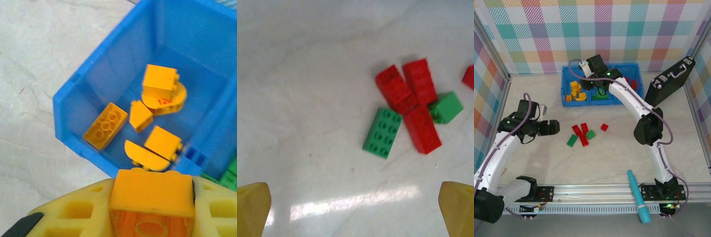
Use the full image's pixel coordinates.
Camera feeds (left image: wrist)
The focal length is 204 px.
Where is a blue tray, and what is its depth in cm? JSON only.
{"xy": [74, 136], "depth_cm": 25.5}
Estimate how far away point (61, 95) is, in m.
0.212
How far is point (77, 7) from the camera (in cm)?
39.7
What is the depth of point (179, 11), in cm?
26.4
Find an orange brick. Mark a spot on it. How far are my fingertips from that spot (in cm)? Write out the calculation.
Where the fingertips would meet: pixel (150, 190), depth ≈ 9.3 cm
Orange brick: pixel (152, 193), depth ≈ 7.3 cm
Ahead = object depth − fingertip depth = 7.3 − 9.3 = -2.0 cm
Right of the fingertips ≈ 0.0 cm
Down from the fingertips ≈ -0.6 cm
Distance = √(ahead² + right² + down²) = √((-2.0)² + 0.0² + (-0.6)²) = 2.1 cm
